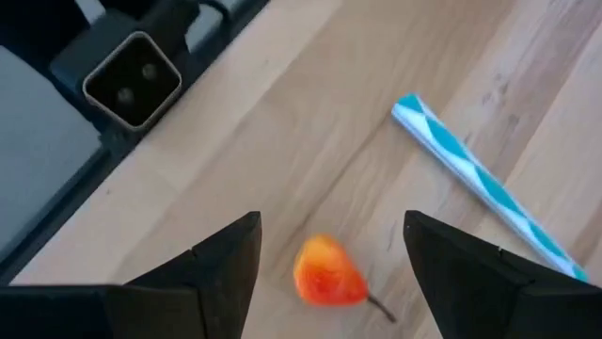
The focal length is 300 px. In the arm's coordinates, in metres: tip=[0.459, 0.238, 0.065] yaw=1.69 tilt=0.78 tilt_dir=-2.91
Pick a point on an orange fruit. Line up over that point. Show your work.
Orange fruit: pixel (328, 273)
Going straight down, the gripper lands at: (333, 238)
Offset right in the picture ≈ -0.003 m
Offset up in the picture ≈ -0.015 m
Picture right, in the arm's axes = (cos(yaw), sin(yaw)) = (cos(1.69), sin(1.69)) = (-0.119, 0.993)
Picture up, in the arm's axes = (-sin(yaw), cos(yaw)) = (-0.993, -0.119)
Move = offset right × picture right + offset up × picture up = -0.003 × (-0.119, 0.993) + (-0.015) × (-0.993, -0.119) = (0.015, -0.001) m
Target = tip + move = (0.459, 0.238) + (0.015, -0.001) = (0.474, 0.237) m
Distance to move = √(0.015² + (-0.001)²) = 0.015 m
Lined up before the move (within 0.02 m)? 0.015 < 0.02, so yes
